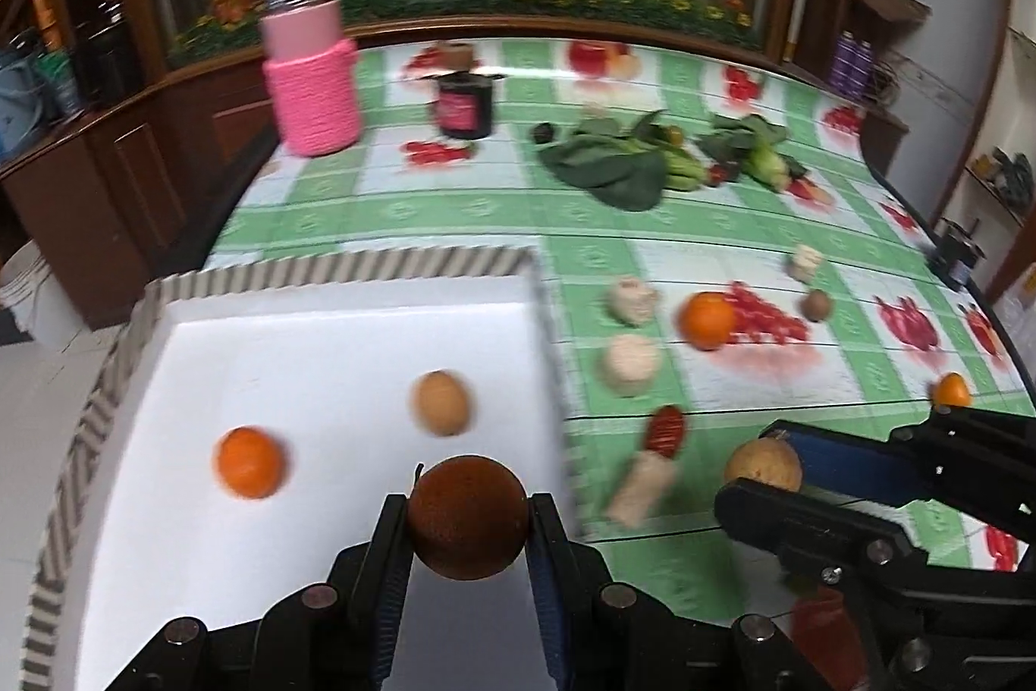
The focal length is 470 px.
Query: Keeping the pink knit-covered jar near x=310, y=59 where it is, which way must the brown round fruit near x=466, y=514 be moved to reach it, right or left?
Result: left
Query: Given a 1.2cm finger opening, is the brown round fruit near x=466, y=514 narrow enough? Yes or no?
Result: no
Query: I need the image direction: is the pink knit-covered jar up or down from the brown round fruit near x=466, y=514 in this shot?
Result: up
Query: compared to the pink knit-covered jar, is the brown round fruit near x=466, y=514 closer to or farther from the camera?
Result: closer
